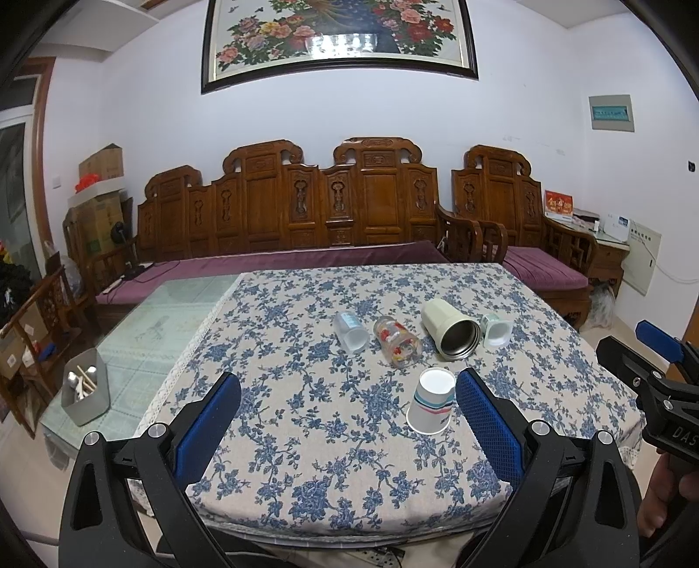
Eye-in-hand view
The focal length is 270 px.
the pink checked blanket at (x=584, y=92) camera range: not found
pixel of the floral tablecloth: (x=306, y=415)
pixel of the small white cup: (x=497, y=331)
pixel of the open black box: no open black box in view
